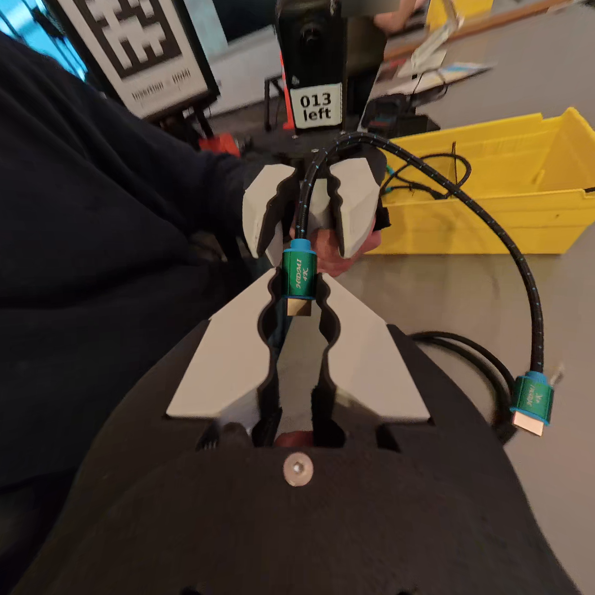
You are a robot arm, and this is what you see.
Operator: Which lies at the greater depth: the green plug at (298, 278) or the table at (418, 289)?
Robot: The table
Operator: Which is the closer of the two, the point at (219, 130) or the yellow bin at (462, 231)?
Robot: The yellow bin at (462, 231)
Operator: From where this photo was taken, how far away is the point at (296, 437)? (in m)
Robot: 0.282m
Operator: How much is the distance from the table at (418, 289) to the yellow bin at (462, 231)? (in m)
Robot: 0.097m
Operator: Give the 3D distance separating the green plug at (298, 278) and the point at (102, 45). (in m)
Robot: 0.767m
Operator: The point at (102, 45): less than 0.3m from camera? True or false?
Robot: False
